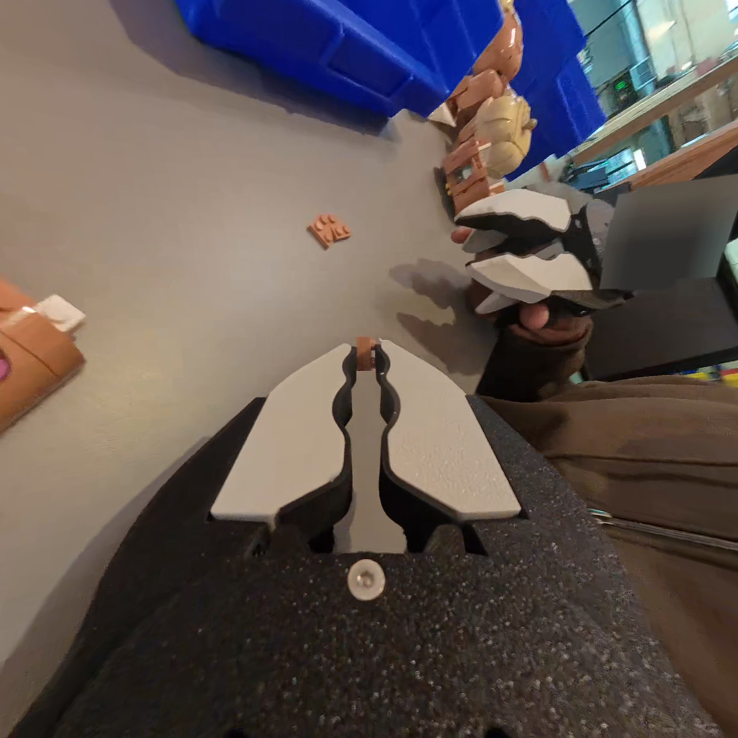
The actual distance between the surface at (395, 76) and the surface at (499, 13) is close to 9.8 centimeters.
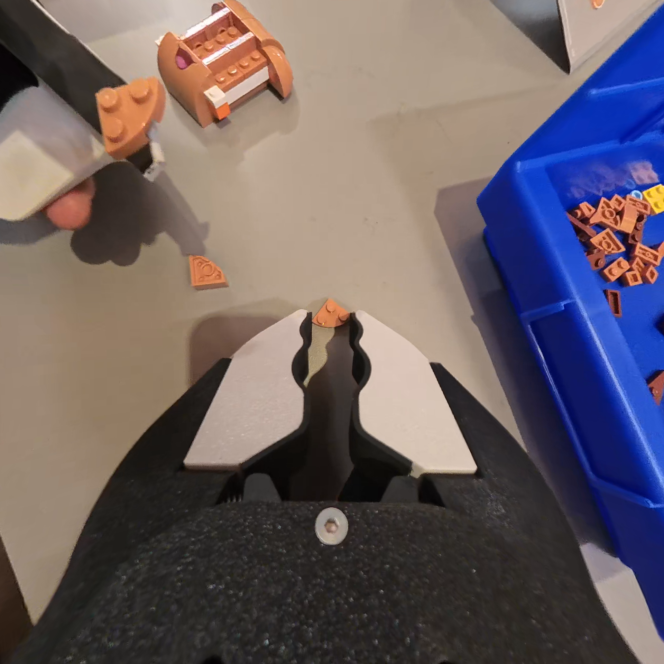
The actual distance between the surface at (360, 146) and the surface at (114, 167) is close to 13.9 centimeters.
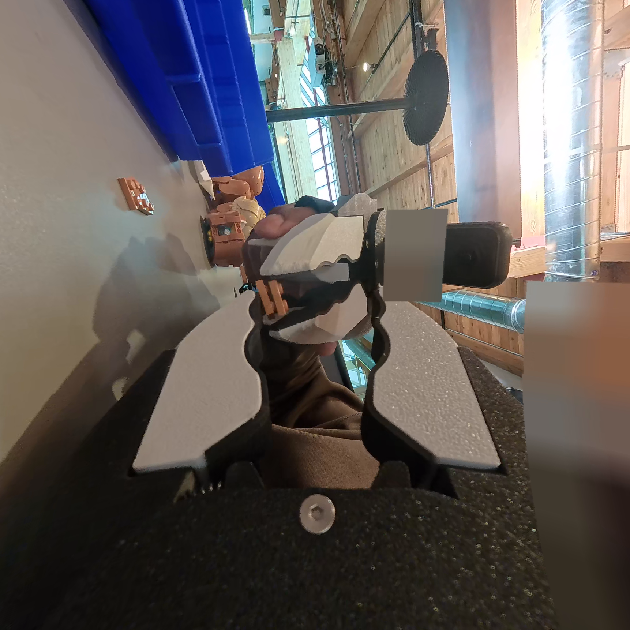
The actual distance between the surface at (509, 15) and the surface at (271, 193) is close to 254.0 centimeters.
